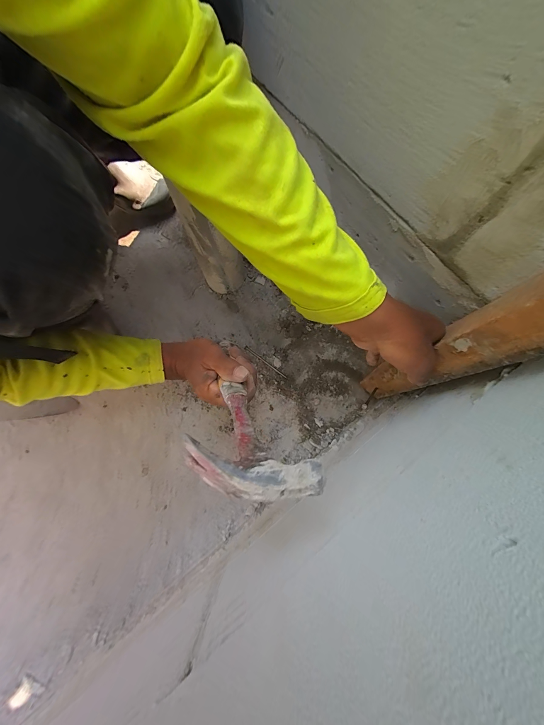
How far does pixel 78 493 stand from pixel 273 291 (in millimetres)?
489

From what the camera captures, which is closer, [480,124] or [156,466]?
[480,124]

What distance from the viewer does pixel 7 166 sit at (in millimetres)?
140

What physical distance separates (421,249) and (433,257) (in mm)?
16

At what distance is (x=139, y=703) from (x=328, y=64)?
1.853 ft

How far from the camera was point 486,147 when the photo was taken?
19.3 centimetres

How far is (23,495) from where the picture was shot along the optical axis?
1.455 ft

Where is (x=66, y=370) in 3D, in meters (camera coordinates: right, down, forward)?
(-0.236, 0.009, 0.310)

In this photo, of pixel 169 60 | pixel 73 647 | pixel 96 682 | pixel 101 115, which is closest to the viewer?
pixel 169 60

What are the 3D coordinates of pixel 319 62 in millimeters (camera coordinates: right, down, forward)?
(47, -296, 265)

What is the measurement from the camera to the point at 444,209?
24.4 cm

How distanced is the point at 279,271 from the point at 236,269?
0.906 feet

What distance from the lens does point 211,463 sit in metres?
0.183

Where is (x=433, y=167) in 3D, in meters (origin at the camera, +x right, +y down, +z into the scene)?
(0.138, -0.167, 0.231)

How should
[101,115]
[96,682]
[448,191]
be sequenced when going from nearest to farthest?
[101,115] < [448,191] < [96,682]

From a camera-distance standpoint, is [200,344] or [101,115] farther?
[200,344]

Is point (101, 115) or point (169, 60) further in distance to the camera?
point (101, 115)

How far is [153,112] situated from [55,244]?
3.98 inches

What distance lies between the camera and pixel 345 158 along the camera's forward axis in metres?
0.308

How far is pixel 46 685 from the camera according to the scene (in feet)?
1.220

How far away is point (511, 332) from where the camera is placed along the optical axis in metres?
0.192

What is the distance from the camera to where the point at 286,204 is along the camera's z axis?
193 millimetres

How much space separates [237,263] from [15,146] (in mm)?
341
